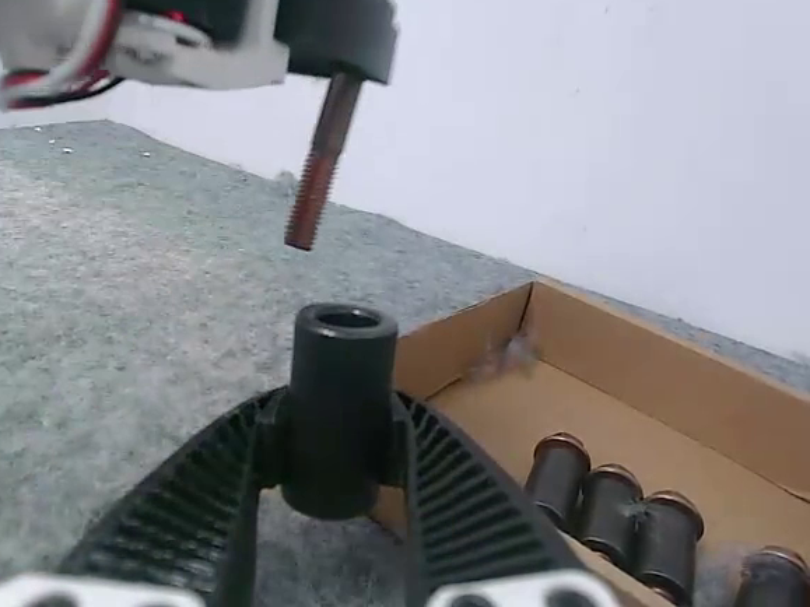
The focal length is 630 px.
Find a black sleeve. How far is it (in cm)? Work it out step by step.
Location: (337, 404)
Endpoints: (331, 519), (350, 305)
Size in pixels = sqrt((350 - 331)**2 + (519 - 305)**2) = 215 px
True size ~ 3.9 cm
Distance from the camera = focal length * true size / size in pixels = 630 * 3.9 / 215 = 11.4 cm
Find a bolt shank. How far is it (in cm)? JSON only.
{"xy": [322, 167], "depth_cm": 16.4}
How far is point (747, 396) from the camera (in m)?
0.27
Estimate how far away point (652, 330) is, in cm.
29.1
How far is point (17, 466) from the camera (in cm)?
22.0
